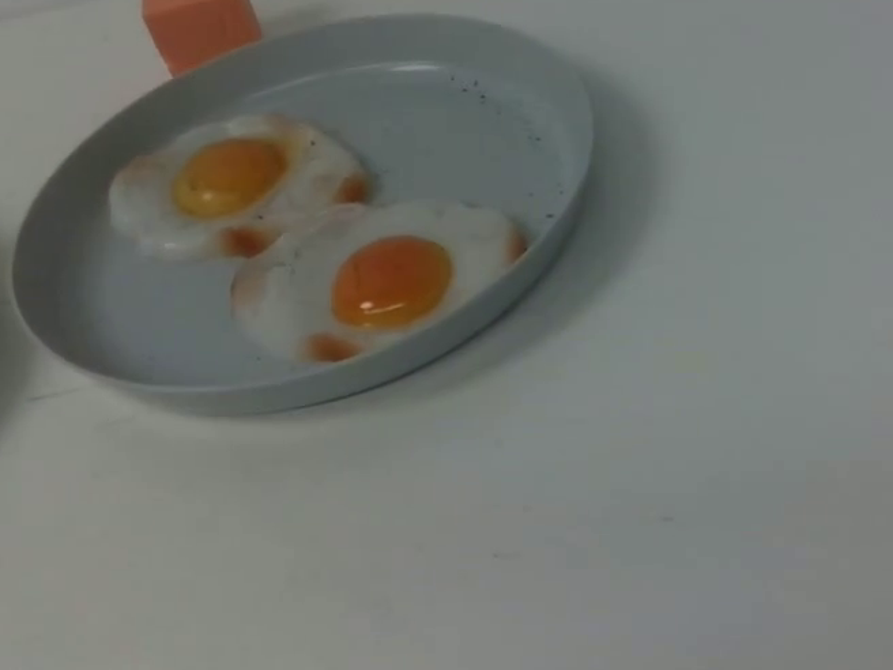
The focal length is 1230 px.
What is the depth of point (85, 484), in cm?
33.8
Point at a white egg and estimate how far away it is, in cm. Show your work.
Position in the image: (206, 200)
Opposite edges: (131, 239), (328, 137)
Span in pixels = √((328 − 131)² + (239 − 137)²) = 222 px
Physical span ≈ 7.3 cm
Distance = focal length × physical span / span in pixels = 1230 × 7.3 / 222 = 40.4 cm
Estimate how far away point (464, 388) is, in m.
0.34
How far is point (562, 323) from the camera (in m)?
0.35
